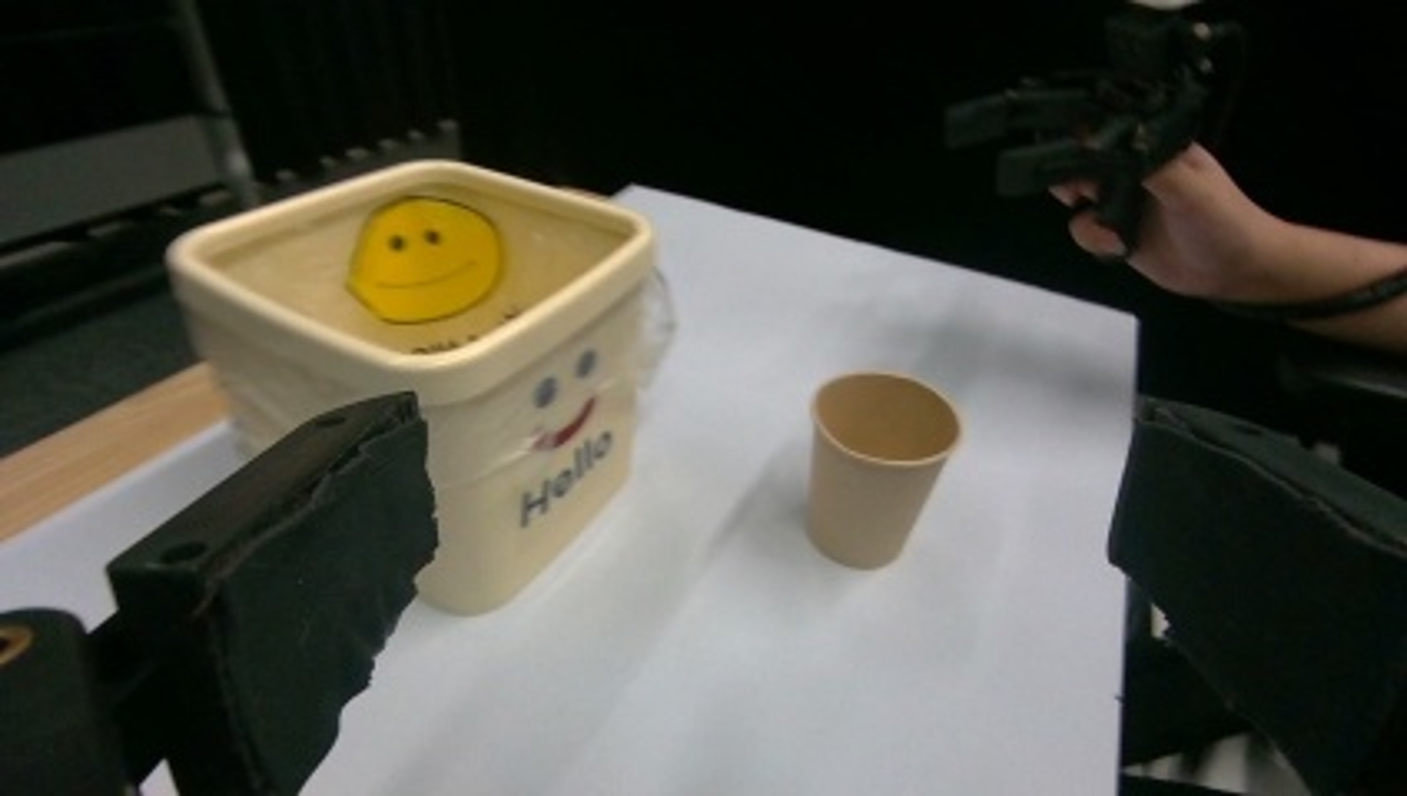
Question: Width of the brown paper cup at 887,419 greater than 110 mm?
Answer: No

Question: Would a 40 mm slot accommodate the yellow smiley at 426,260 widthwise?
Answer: No

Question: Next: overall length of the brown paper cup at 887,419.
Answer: Judging from the image, the brown paper cup at 887,419 is about 100 mm long.

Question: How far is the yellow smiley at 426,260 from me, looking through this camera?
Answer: The range from the camera to the yellow smiley at 426,260 is 400 mm.

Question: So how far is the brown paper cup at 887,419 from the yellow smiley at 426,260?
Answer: The estimated distance from the yellow smiley at 426,260 to the brown paper cup at 887,419 is 268 mm.

